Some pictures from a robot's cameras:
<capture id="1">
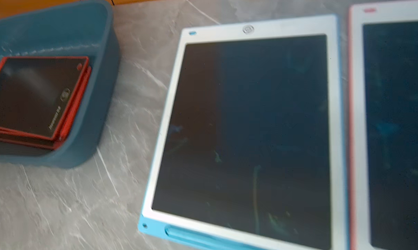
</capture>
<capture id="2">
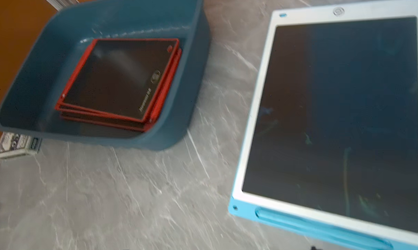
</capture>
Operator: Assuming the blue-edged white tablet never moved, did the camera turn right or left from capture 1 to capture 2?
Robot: Left
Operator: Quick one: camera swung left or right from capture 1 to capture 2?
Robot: Left
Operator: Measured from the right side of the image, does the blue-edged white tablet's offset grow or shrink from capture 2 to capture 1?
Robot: Grow
